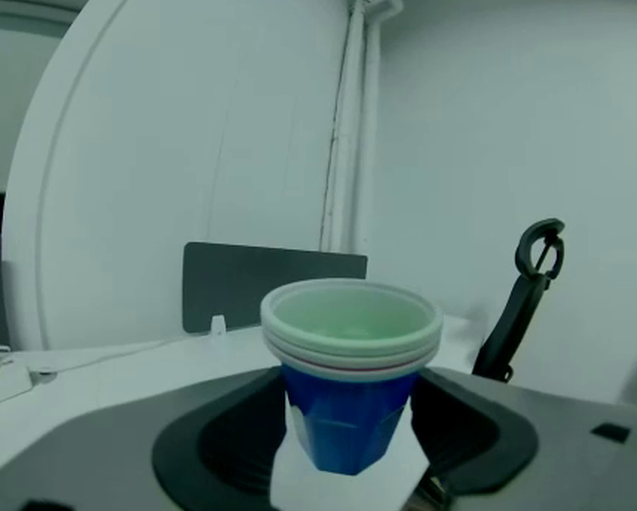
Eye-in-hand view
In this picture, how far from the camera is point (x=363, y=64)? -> 117.5cm
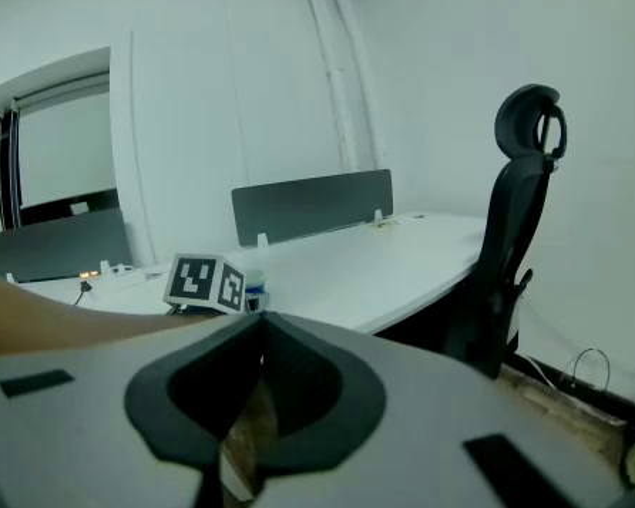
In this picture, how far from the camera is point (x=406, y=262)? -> 59.7cm
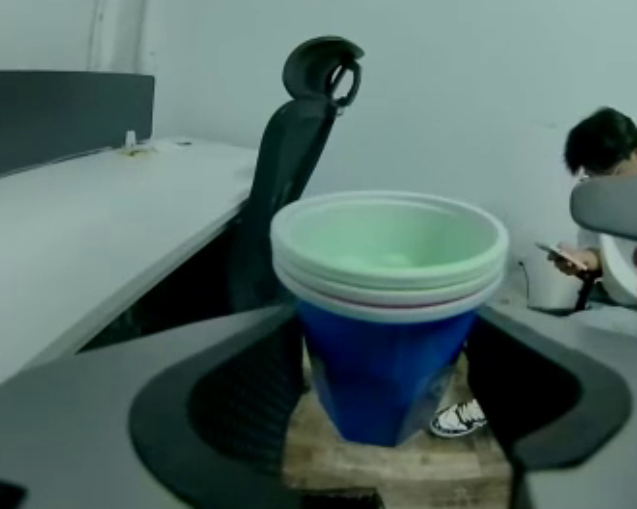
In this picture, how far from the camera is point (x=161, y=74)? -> 100.9cm
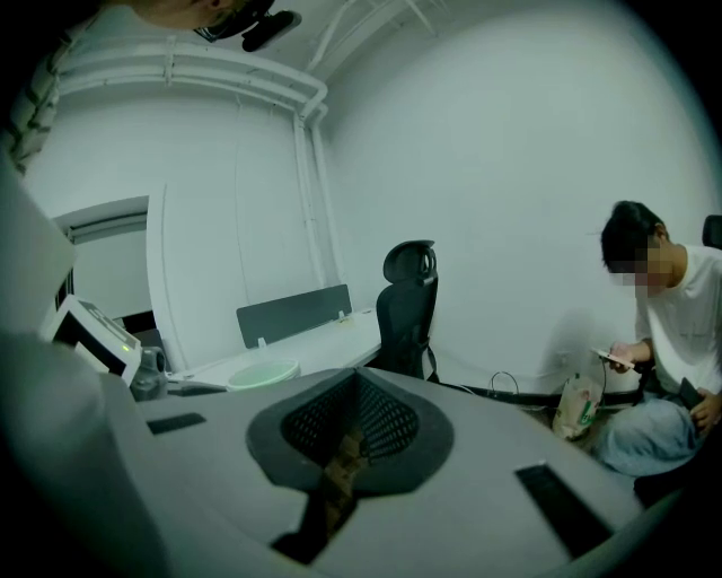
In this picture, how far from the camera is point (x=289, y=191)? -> 121.1cm
